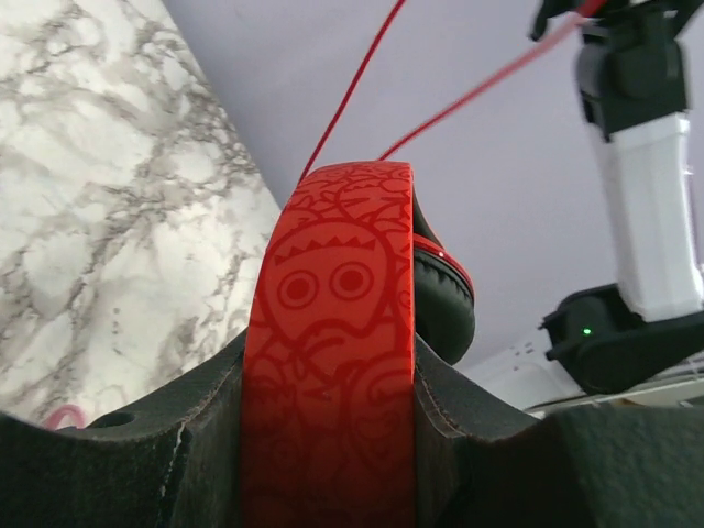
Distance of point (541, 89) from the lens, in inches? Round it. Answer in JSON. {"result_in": 25}
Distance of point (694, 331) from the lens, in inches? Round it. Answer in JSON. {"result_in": 16}
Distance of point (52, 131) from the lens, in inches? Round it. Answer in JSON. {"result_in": 16}
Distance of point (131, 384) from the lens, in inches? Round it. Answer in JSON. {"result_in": 16}
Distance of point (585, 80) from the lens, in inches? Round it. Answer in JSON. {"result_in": 14}
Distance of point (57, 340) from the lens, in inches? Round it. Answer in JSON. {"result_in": 14}
